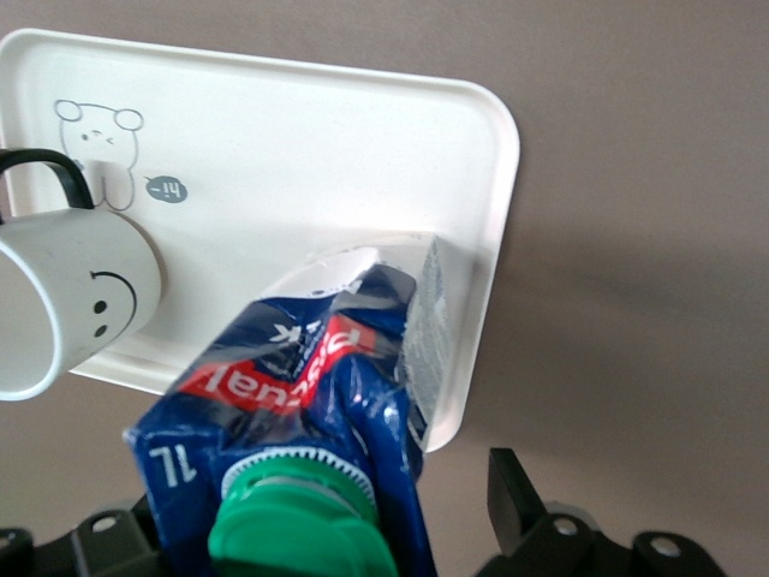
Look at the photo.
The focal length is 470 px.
**Question:** Forward gap along the tool axis between gripper tips and the tray located at (249, 165) in mm?
**Answer:** roughly 121 millimetres

**Question:** How far sideways, vertically and forward or back is the white cup located at (78, 269) from the tool tip in mm?
**Answer:** 148 millimetres to the left; 61 millimetres up; 84 millimetres forward

**Question:** whats the distance to the green cap located at (294, 517) from the gripper fingers
I need it in mm.
**Answer:** roughly 83 millimetres

